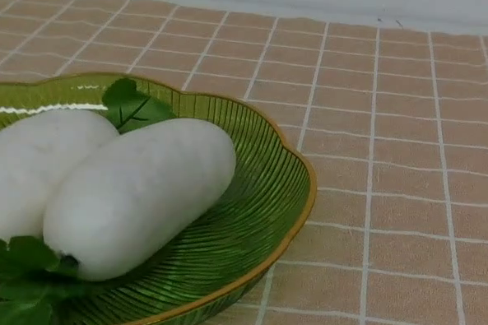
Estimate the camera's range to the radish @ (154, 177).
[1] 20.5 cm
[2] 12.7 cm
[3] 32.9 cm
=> 3
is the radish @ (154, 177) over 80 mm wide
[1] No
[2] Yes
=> 1
